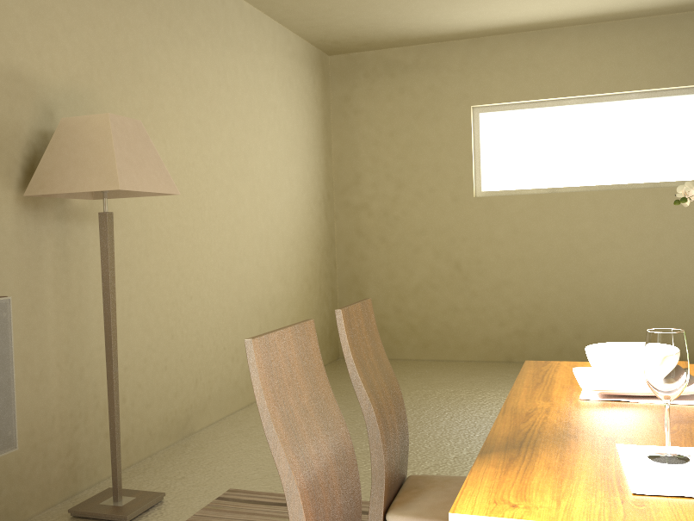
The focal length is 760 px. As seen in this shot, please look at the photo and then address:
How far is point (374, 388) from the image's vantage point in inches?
83.5

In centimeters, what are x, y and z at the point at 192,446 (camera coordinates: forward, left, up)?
(450, 92, -110)

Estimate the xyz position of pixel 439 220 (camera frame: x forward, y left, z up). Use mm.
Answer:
(7250, -871, 374)

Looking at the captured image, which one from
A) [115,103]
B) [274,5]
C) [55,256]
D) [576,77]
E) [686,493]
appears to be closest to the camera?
[686,493]

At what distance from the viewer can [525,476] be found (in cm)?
133

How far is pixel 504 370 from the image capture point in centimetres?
670

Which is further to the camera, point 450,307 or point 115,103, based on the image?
point 450,307

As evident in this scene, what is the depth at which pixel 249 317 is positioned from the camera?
5610 mm

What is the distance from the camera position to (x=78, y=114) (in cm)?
375

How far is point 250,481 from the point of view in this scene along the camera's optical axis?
12.5ft

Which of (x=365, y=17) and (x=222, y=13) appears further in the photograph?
(x=365, y=17)

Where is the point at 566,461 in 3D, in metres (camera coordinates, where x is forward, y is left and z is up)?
(1.41, -0.40, -0.36)

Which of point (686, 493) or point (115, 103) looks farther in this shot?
point (115, 103)

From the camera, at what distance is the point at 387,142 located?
290 inches

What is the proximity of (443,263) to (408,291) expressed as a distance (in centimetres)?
44

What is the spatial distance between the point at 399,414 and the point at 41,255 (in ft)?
6.61

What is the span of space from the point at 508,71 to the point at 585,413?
570cm

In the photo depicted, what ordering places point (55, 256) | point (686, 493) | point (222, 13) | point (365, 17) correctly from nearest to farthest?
point (686, 493) → point (55, 256) → point (222, 13) → point (365, 17)

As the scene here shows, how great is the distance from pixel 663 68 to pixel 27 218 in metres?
5.44

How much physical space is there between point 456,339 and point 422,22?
2887 mm

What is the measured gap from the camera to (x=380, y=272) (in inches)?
293

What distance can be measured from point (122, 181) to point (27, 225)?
0.57 meters

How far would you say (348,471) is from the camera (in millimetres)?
1749
